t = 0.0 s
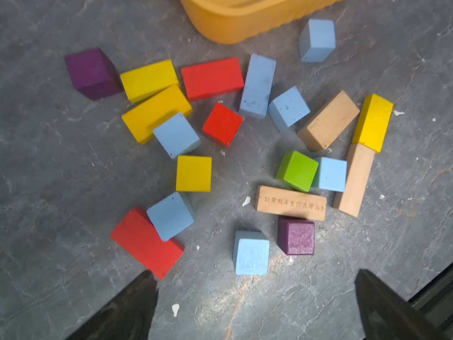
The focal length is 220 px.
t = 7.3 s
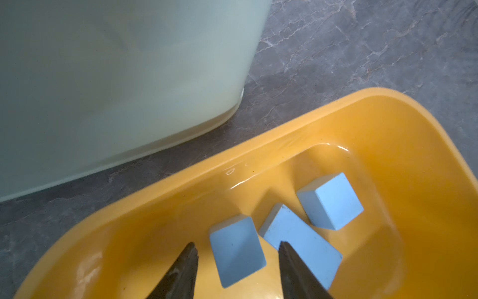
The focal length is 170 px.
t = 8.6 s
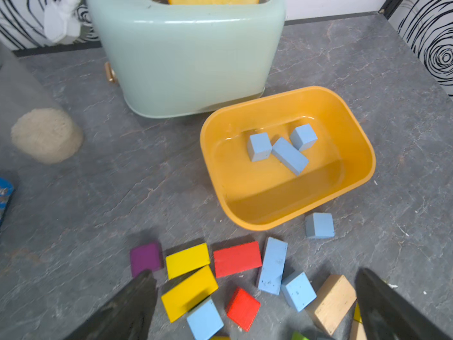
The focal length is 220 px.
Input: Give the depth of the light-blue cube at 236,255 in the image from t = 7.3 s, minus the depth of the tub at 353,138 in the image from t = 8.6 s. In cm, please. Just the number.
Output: -24.9
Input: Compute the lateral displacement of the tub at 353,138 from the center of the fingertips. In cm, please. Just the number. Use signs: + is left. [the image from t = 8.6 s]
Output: -16.1
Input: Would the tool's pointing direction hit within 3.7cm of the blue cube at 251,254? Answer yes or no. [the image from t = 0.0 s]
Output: No
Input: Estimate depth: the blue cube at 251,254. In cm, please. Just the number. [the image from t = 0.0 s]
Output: 19.6
